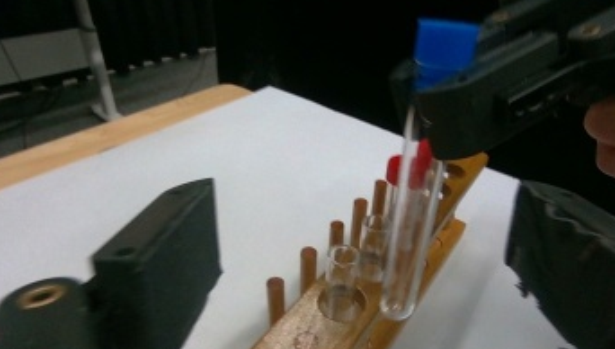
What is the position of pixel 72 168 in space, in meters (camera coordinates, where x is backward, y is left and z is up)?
(-0.412, 0.241, 0.006)

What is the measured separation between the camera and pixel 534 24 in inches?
5.34

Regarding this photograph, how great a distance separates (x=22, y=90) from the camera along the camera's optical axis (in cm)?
187.2

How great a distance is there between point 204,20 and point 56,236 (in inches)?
94.90

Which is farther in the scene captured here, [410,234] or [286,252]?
[286,252]

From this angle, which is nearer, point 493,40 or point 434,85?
point 434,85

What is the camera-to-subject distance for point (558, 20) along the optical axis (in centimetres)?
13.6

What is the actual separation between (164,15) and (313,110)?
2.039 m

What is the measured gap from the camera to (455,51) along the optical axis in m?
0.106

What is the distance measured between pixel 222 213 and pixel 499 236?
26.2 centimetres

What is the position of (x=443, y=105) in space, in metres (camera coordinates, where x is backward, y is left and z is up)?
(-0.102, -0.036, 0.018)

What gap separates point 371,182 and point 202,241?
0.342 m

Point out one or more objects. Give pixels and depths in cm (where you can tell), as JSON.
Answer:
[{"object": "wooden rack", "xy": [342, 342], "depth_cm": 16.6}, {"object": "red-capped tubes", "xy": [425, 155], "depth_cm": 12.0}, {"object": "empty glass tube", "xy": [342, 285]}, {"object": "clear test tube", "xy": [407, 243]}]

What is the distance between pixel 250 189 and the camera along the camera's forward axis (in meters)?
0.398

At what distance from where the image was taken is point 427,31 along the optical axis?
10.8 centimetres

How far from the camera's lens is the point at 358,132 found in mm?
517

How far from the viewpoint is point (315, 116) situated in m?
0.550

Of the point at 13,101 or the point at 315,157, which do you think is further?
the point at 13,101
